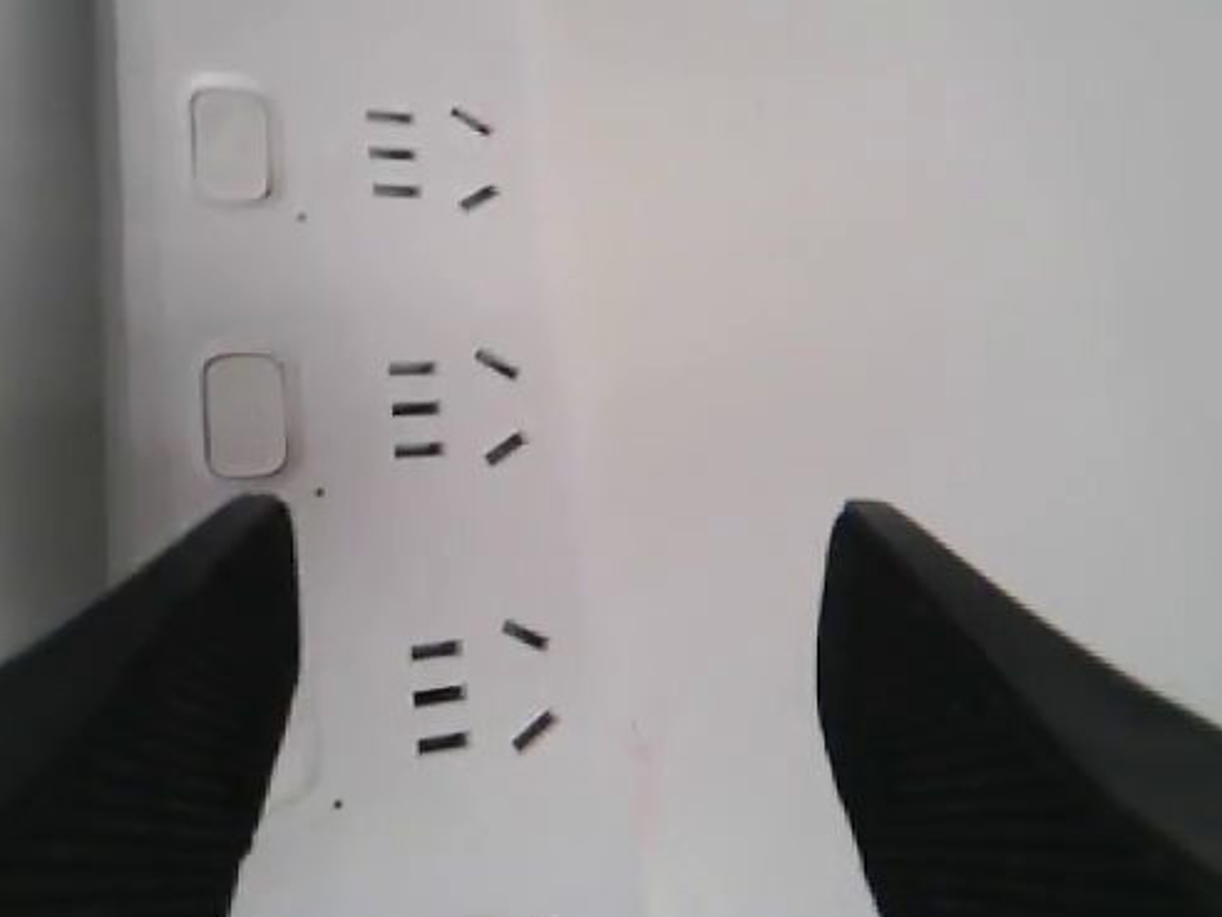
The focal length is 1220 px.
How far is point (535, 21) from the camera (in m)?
0.209
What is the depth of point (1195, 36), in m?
0.330
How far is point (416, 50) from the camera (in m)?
0.197
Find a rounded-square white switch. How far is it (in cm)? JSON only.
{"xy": [242, 383], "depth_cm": 17.2}
